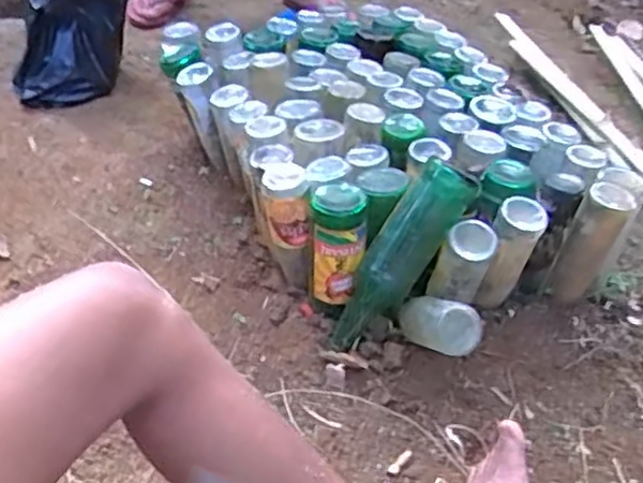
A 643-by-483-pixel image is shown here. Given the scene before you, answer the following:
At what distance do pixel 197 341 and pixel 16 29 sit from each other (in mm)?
1473

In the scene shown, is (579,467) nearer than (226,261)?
Yes

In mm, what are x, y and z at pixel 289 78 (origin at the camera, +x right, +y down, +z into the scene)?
(-49, -252, 1107)

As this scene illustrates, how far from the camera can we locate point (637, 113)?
4.550ft

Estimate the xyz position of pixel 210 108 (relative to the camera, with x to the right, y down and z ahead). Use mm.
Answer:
(-174, -208, 1123)

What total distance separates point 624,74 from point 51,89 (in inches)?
48.21

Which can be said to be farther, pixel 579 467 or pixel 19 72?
pixel 19 72

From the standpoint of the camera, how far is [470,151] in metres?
0.97

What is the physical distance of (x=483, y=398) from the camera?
874 mm

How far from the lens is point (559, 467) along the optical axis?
2.683 ft

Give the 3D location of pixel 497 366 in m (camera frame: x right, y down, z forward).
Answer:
(0.226, 0.160, 0.905)

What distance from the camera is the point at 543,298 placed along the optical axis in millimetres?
989

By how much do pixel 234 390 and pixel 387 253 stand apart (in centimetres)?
31.3

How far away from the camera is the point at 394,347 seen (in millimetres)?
886

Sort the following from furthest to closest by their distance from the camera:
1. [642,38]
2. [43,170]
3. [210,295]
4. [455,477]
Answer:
1. [642,38]
2. [43,170]
3. [210,295]
4. [455,477]

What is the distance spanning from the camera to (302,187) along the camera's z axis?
88.1 centimetres

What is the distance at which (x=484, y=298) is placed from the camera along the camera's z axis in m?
0.95

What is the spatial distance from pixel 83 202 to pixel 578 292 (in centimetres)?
81.3

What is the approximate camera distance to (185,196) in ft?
3.96

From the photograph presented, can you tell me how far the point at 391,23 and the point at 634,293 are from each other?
63.4cm

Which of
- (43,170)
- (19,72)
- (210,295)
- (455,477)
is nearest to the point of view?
(455,477)

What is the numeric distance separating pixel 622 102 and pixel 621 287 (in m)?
0.54

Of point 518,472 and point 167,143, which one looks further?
point 167,143
